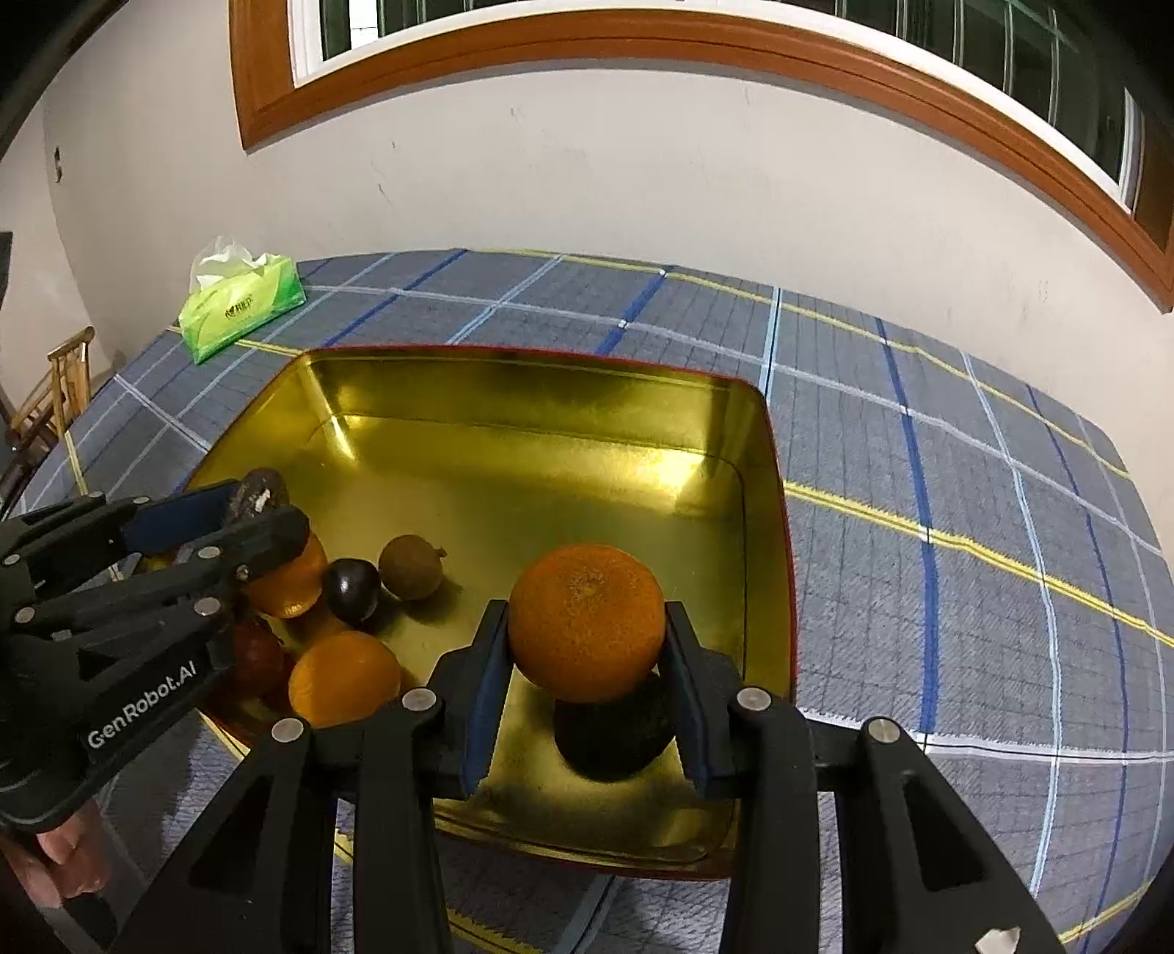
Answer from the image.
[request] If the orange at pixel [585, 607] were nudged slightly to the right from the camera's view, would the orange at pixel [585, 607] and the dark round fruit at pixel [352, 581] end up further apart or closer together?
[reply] further apart
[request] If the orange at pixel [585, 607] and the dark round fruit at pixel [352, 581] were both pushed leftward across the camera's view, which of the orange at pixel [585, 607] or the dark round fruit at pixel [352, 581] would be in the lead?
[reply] the dark round fruit
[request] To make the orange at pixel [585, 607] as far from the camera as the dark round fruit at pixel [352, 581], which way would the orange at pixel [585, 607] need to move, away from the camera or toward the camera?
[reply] away from the camera
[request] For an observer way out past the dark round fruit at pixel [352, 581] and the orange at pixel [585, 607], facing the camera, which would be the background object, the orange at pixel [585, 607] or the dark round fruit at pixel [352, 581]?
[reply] the orange
